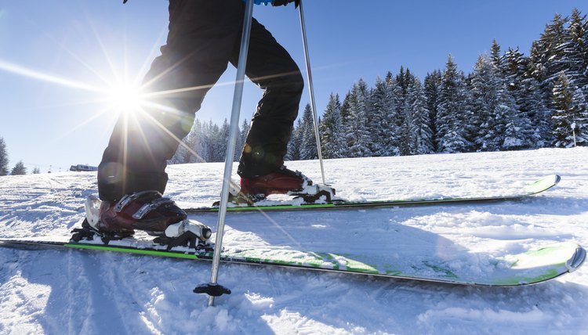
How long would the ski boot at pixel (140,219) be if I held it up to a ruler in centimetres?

~28.4 cm

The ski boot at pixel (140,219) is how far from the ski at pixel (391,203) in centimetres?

~72.7 cm

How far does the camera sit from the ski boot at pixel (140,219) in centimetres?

~81.0 cm

